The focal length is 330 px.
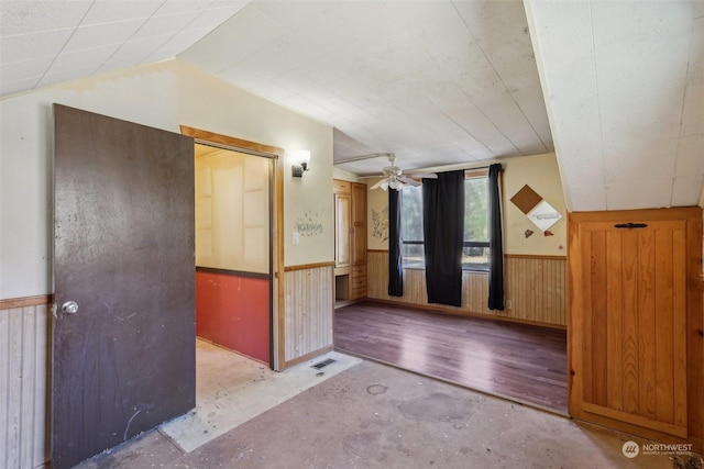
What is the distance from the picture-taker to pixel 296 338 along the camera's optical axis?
10.9 ft

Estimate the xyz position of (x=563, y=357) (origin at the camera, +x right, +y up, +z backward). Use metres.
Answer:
(2.21, -1.29, -3.50)

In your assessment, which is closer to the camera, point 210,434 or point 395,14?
point 395,14

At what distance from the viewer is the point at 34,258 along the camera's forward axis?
5.98ft

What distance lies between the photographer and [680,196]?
6.35 ft

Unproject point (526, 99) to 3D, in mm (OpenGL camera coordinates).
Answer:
(1469, 1140, -2822)

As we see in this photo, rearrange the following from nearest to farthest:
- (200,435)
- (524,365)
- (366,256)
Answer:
(200,435) < (524,365) < (366,256)

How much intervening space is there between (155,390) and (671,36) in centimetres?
324

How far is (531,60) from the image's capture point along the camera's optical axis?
222cm

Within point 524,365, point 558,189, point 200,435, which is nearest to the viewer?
point 200,435

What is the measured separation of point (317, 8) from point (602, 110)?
1.53 meters

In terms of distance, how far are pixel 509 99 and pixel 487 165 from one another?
244cm

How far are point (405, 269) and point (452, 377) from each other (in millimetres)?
3158

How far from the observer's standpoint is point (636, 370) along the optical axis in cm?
212

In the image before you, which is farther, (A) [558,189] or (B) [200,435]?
(A) [558,189]

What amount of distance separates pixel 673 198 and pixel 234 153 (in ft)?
11.8

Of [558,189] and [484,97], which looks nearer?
[484,97]

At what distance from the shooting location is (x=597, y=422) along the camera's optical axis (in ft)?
7.34

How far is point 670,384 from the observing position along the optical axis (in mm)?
2023

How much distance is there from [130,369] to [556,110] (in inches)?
113

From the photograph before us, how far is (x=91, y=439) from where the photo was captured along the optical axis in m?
1.94

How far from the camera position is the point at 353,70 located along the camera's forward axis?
7.99ft

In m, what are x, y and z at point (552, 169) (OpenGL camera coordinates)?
(2.80, 0.91, -4.68)
